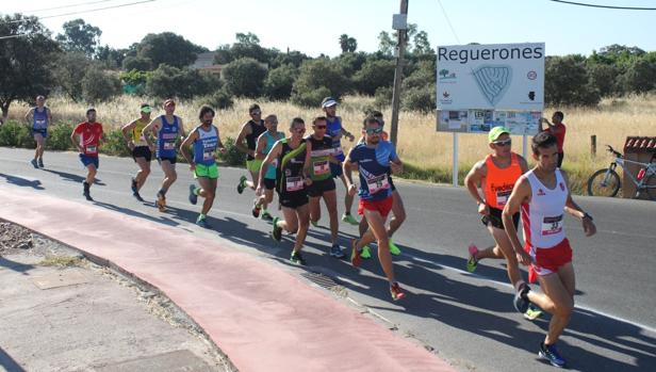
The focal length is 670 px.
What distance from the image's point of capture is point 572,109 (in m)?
35.2

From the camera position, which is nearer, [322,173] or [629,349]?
[629,349]

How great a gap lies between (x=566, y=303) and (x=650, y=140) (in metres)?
11.0

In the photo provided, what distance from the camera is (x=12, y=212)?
432 inches

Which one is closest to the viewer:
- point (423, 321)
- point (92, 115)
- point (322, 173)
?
point (423, 321)

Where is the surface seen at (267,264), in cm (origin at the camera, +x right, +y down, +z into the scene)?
(-69, 91, 770)

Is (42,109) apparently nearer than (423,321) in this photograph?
No

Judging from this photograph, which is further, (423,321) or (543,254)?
(423,321)

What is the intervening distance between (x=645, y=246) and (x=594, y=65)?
44740 millimetres

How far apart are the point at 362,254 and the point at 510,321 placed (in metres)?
2.66

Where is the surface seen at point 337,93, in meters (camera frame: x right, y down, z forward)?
(0.70, -7.18, 51.66)

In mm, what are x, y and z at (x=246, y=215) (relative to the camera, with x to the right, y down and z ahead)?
(-1393, 510, 11406)

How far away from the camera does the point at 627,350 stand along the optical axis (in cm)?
532

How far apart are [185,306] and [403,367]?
7.32 ft

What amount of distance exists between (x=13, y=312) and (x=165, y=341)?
1721 millimetres

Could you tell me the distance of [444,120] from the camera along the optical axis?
55.7 feet

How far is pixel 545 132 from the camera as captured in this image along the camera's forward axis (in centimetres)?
505

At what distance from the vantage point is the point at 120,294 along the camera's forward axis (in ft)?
21.6

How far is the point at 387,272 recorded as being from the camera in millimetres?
6465

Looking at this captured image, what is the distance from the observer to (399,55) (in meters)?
18.4

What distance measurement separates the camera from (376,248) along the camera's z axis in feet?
29.2

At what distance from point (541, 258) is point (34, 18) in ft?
150

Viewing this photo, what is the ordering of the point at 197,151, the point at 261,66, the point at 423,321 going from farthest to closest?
1. the point at 261,66
2. the point at 197,151
3. the point at 423,321
